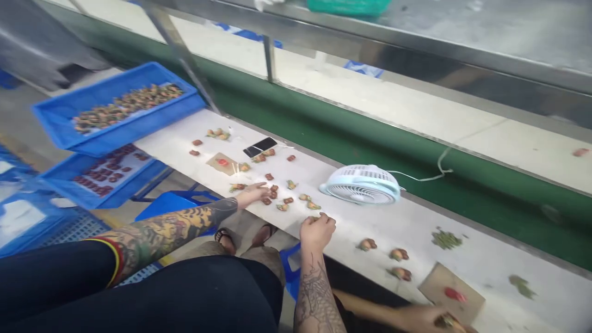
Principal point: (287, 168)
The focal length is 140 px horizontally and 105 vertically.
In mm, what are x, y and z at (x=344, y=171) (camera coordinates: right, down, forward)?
(184, 14, 464)

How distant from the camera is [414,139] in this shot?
2.424 ft

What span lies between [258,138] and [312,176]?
35.3 cm

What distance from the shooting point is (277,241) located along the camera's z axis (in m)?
1.13

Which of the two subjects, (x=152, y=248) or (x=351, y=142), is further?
(x=351, y=142)

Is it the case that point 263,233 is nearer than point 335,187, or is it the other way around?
point 335,187

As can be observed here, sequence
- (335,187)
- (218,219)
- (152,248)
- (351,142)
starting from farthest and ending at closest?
(351,142) > (335,187) > (218,219) > (152,248)

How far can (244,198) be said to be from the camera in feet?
1.44

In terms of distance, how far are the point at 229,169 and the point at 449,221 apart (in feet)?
3.10

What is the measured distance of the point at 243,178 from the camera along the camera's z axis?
24.82 inches

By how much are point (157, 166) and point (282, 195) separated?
756 millimetres

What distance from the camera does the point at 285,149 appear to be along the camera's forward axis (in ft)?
2.21

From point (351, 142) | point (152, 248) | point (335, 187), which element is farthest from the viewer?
point (351, 142)

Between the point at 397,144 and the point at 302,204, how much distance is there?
2.009ft

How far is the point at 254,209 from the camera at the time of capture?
0.58m

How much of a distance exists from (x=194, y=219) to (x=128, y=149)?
1.17m

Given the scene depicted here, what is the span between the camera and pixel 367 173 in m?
0.42

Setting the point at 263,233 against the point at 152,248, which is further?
the point at 263,233

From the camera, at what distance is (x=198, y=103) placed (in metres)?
0.74

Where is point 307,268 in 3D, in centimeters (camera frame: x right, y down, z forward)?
(4.8, 31.5, 33.9)

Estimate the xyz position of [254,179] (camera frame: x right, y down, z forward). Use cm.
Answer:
(-13.9, 6.9, 62.4)

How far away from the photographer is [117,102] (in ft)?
2.56

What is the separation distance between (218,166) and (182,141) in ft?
0.81
